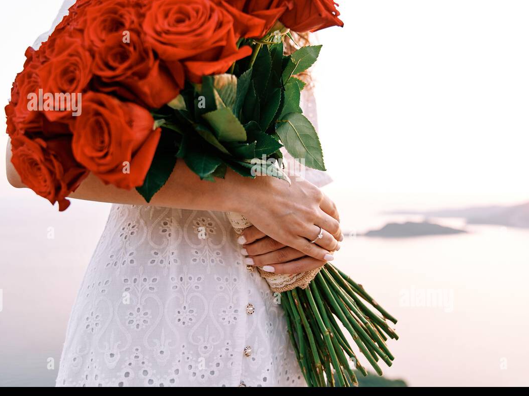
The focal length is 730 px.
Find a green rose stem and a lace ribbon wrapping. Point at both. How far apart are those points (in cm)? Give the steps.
Green rose stem: pixel (345, 321), depth ≈ 96.0 cm
Lace ribbon wrapping: pixel (270, 277), depth ≈ 89.9 cm
Difference across the image ≈ 11.8 cm
Depth difference = 96.0 - 89.9 = 6.1 cm
Total distance = sqrt(difference across the image^2 + depth difference^2) = sqrt(11.8^2 + 6.1^2) = 13.3 cm
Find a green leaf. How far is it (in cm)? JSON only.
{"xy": [159, 168], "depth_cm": 72.7}
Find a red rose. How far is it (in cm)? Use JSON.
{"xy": [193, 34], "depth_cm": 67.0}
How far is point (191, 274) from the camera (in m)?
0.857
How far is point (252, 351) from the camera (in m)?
0.878
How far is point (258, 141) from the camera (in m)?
0.771
